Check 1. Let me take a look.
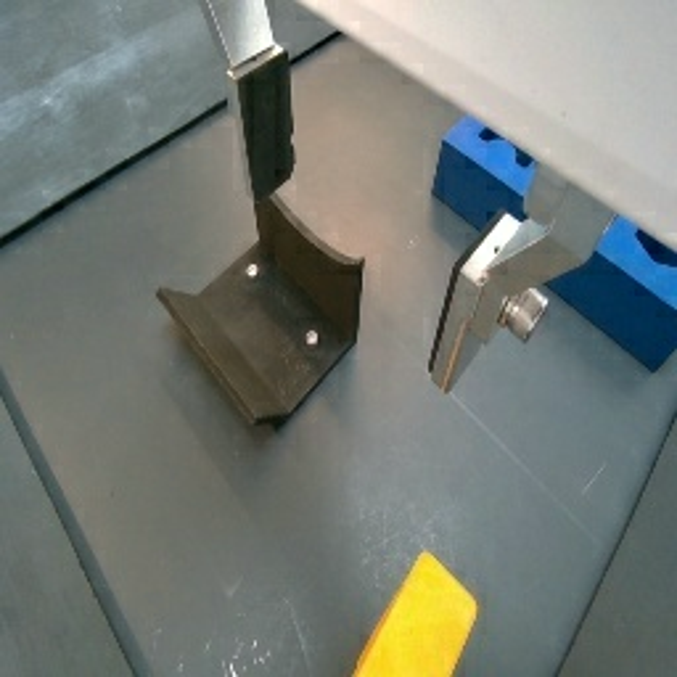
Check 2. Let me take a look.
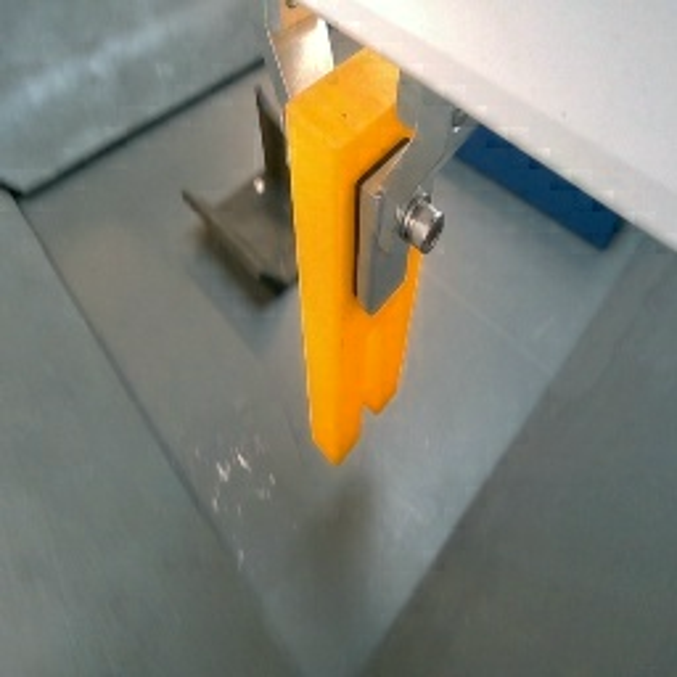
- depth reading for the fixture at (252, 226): 41.2cm.
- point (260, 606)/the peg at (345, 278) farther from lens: Point (260, 606).
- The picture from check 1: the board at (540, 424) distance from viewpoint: 31.3cm.
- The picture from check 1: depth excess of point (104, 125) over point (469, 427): 11.0cm.
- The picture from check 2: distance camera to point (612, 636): 16.4cm.
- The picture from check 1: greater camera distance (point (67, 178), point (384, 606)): Point (67, 178).
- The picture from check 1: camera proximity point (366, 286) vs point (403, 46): Point (403, 46).
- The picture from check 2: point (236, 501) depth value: 28.7cm.
